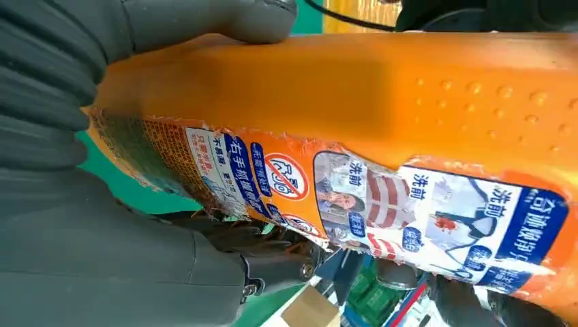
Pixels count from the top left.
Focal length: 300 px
The camera is separated from the spot at pixel [270, 304] by 80 centimeters.
